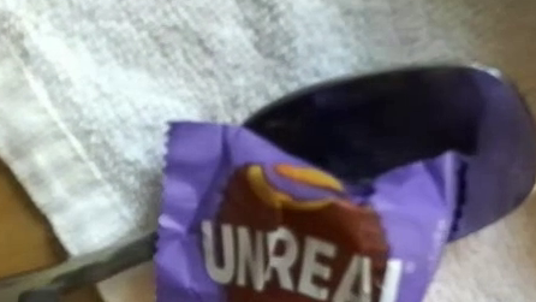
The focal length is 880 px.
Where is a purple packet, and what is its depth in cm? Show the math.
Position in the image: (296, 255)
Opposite edges: (158, 235), (435, 265)
Apparent size = sqrt((435 - 158)^2 + (265 - 235)^2) = 279 px
Real size: about 5.1 cm
Distance from the camera = focal length * real size / apparent size = 880 * 5.1 / 279 = 16.1 cm
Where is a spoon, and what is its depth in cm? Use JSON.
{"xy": [365, 123], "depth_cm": 16.0}
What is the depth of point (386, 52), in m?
0.173
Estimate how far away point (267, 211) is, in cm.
14.9
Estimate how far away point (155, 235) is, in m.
0.187
